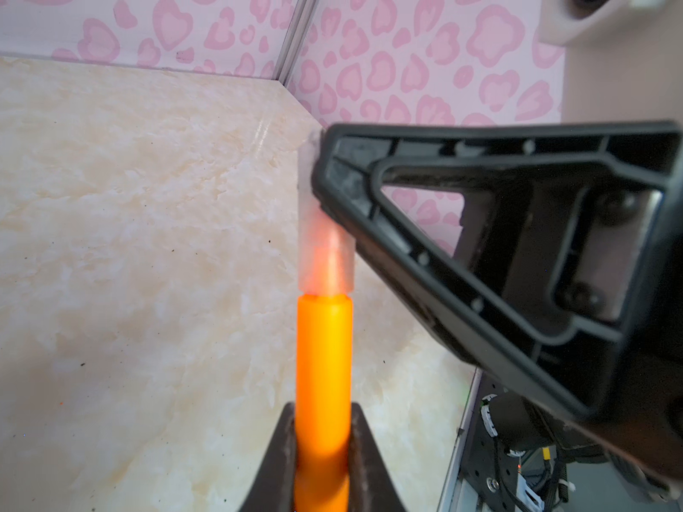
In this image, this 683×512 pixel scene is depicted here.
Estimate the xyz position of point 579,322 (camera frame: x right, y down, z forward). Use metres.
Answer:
(0.052, 0.014, 0.067)

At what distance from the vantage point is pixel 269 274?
358 mm

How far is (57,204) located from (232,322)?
20.6cm

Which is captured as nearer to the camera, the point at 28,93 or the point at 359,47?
the point at 28,93

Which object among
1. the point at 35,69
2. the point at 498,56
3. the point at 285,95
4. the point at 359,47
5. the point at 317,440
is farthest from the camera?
the point at 285,95

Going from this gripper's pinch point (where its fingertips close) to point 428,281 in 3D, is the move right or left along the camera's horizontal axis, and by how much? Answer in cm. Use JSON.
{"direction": "right", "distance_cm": 2.8}

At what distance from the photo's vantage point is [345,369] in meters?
0.071

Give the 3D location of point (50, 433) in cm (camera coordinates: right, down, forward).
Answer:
(-20.0, 11.4, 18.2)

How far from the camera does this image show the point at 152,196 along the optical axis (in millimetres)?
330

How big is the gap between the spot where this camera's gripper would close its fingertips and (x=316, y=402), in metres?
0.032

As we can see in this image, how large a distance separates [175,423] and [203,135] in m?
0.387

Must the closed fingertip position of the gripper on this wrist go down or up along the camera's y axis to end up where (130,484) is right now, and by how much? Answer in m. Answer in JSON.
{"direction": "down", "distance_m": 0.100}

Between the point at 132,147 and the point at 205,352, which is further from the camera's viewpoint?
the point at 132,147

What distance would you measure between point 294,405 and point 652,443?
7.6 centimetres

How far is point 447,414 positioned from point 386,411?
0.101 metres

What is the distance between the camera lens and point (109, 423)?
20.1 cm

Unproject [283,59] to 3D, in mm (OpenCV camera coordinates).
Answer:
(-148, -462, 712)

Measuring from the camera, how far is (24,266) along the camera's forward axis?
22.4cm

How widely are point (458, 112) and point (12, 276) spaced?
2.280ft

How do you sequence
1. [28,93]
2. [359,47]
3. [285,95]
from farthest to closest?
[285,95], [359,47], [28,93]

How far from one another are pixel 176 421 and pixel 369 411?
0.644ft

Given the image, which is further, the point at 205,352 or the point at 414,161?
the point at 205,352

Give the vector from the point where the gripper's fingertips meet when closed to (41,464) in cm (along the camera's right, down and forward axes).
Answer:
(-18.8, 7.7, 7.9)

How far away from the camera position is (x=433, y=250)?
0.069 meters

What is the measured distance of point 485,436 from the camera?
0.386 m

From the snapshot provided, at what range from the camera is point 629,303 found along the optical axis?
0.066 m

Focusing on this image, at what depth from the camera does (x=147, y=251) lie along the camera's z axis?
289mm
